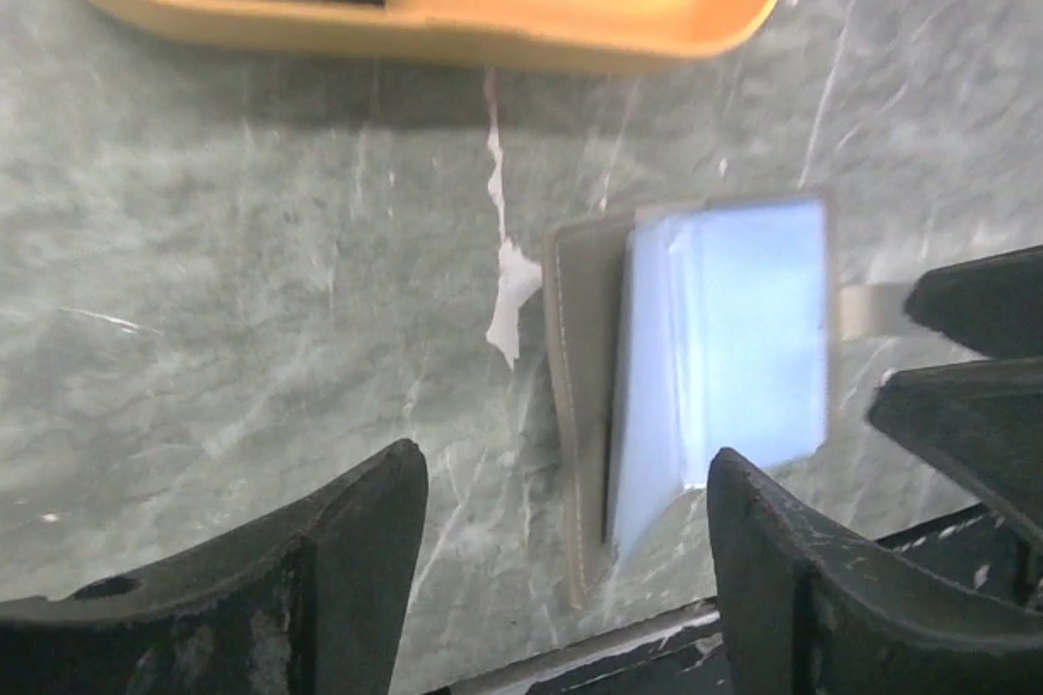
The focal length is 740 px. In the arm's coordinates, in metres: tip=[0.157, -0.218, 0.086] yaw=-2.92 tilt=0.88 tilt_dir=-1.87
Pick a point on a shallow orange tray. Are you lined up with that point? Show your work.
Shallow orange tray: pixel (605, 16)
Going straight down, the gripper lands at: (431, 391)
Offset right in the image ≈ 0.054 m
Offset up in the image ≈ 0.112 m
Image right, in the arm's axes = (cos(yaw), sin(yaw)) = (cos(-2.92), sin(-2.92)) = (-0.976, -0.220)
Image up, in the arm's axes = (-sin(yaw), cos(yaw)) = (0.220, -0.976)
Move = offset right × image right + offset up × image up = 0.054 × (-0.976, -0.220) + 0.112 × (0.220, -0.976) = (-0.028, -0.121) m
New position = tip + move = (0.157, -0.218) + (-0.028, -0.121) = (0.129, -0.339) m
Distance to move = √((-0.028)² + (-0.121)²) = 0.124 m
Lined up (within 0.02 m)? 0.124 ≥ 0.02, so no
